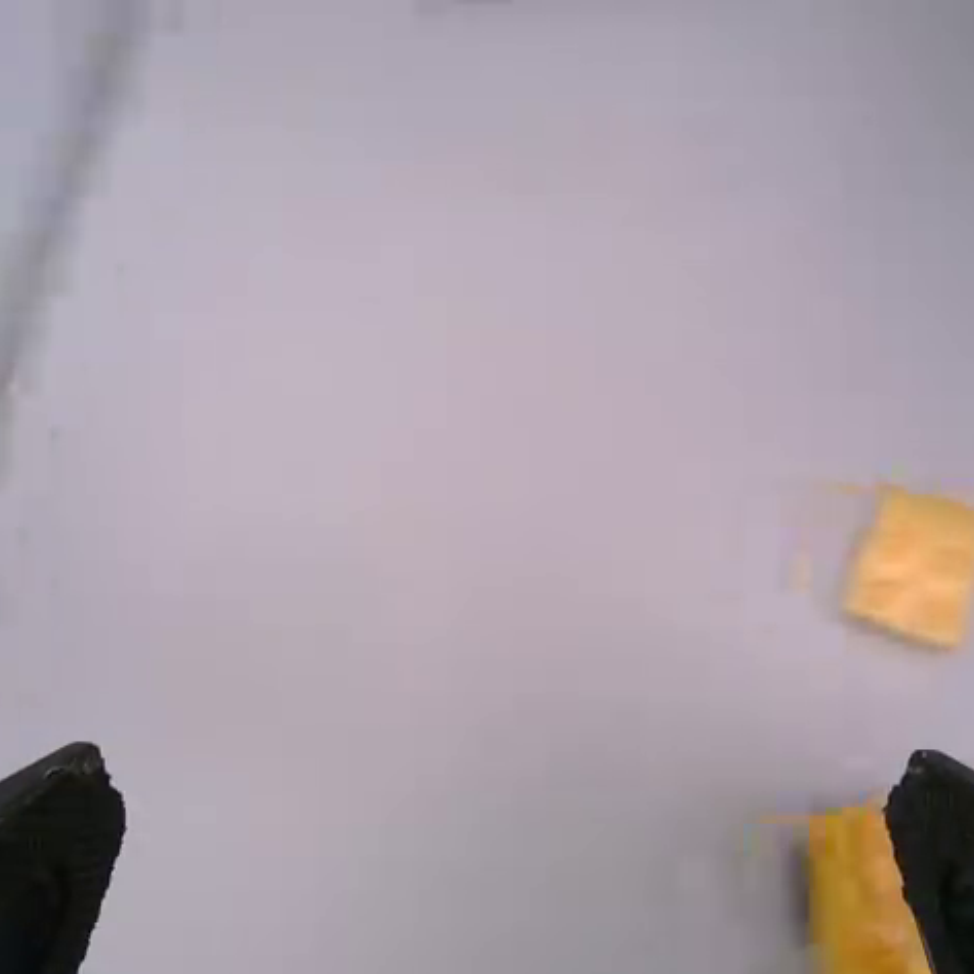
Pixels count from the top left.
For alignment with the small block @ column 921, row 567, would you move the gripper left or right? I'm going with right.
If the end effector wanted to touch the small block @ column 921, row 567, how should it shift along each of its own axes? The gripper should go 13.1 cm right, 5.5 cm down and 14.4 cm forward.
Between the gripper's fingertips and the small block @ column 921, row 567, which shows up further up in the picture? In the picture, the small block @ column 921, row 567 appears further up.
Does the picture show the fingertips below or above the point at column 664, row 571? In the picture, the fingertips are below the point at column 664, row 571.
